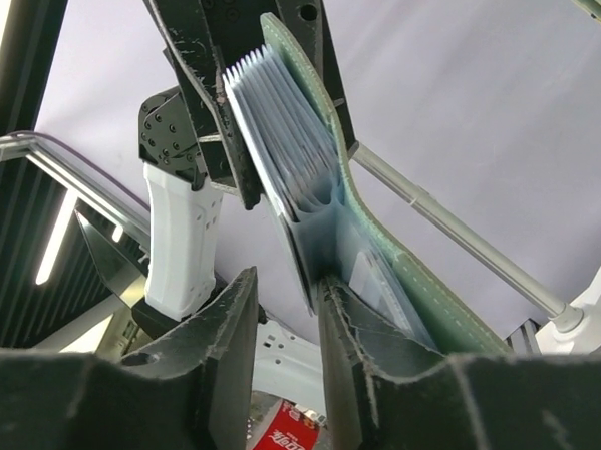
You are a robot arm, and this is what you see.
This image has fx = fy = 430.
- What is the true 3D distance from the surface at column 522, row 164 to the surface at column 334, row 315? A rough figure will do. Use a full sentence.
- The surface at column 522, row 164 and the surface at column 334, row 315 are 60 cm apart.
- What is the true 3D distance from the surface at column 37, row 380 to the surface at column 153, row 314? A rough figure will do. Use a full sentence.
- The surface at column 37, row 380 and the surface at column 153, row 314 are 44 cm apart.
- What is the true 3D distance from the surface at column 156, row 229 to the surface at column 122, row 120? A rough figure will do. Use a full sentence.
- The surface at column 156, row 229 and the surface at column 122, row 120 are 47 cm apart.
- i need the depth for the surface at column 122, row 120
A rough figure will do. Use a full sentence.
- Seen from the camera, the surface at column 122, row 120 lies at a depth of 78 cm.
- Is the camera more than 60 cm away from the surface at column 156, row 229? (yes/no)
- no
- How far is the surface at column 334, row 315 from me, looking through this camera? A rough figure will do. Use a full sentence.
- The depth of the surface at column 334, row 315 is 10 cm.
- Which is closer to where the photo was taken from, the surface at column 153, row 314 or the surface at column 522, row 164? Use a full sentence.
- Comparing the surface at column 153, row 314 and the surface at column 522, row 164, the smaller distance from the camera belongs to the surface at column 153, row 314.
